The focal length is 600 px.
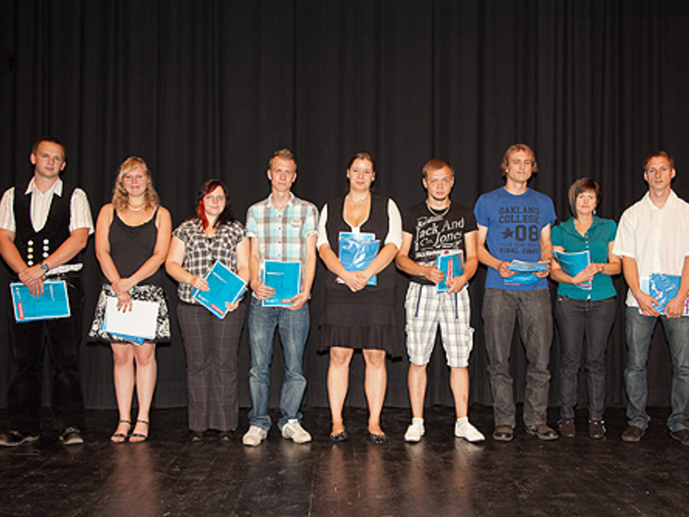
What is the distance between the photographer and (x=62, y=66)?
5.02 metres

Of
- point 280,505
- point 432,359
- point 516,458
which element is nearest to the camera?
point 280,505

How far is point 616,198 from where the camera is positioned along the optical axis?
5.00 meters

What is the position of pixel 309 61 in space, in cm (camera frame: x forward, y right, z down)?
(498, -29, -162)

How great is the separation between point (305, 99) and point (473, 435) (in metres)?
2.94

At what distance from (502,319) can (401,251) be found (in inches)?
31.6

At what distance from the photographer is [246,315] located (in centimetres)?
447

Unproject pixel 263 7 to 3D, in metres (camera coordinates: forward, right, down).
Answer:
(4.97, -0.67, -2.06)

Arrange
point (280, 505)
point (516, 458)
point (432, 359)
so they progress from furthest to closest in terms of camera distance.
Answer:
1. point (432, 359)
2. point (516, 458)
3. point (280, 505)

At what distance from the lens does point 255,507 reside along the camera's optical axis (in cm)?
274

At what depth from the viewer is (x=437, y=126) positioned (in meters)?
4.96

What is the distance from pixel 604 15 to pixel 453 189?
1.96 m

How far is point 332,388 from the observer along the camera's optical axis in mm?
3855

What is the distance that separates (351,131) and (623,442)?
3.03 metres

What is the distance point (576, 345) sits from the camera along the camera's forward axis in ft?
13.2

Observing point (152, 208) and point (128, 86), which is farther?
point (128, 86)

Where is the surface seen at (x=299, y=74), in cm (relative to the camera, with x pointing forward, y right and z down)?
(498, -37, -152)

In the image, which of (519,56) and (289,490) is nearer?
(289,490)

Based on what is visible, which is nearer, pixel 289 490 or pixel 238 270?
pixel 289 490

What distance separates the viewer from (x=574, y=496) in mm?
2864

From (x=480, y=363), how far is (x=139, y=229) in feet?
9.27

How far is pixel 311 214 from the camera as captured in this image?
3907 millimetres

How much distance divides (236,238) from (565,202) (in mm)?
2752
